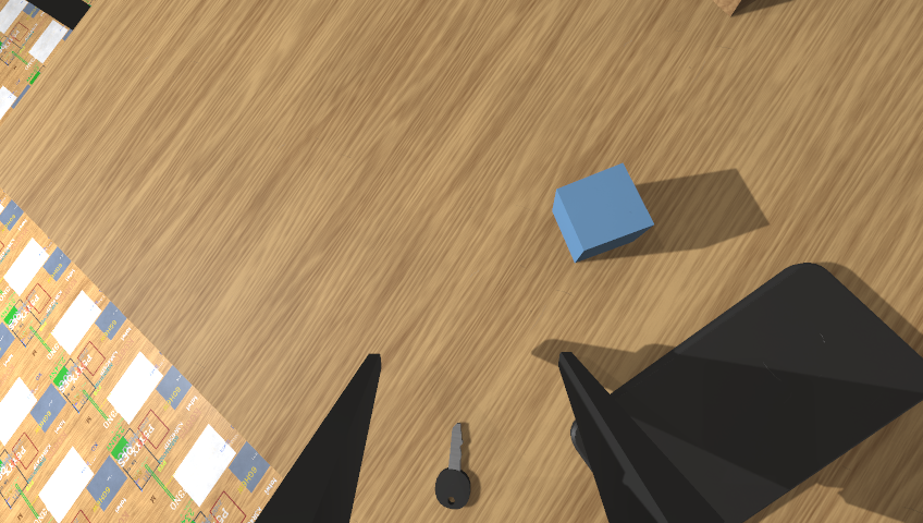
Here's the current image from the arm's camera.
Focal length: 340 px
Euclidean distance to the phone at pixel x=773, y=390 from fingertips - 0.144 m.
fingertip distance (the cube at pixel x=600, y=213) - 0.095 m.
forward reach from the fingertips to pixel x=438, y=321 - 0.041 m.
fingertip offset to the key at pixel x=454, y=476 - Left: 0.009 m, then down: 0.071 m, then back: 0.011 m.
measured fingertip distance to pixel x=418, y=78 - 0.194 m.
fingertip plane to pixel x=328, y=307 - 0.060 m.
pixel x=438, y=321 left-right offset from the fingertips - Left: 0.018 m.
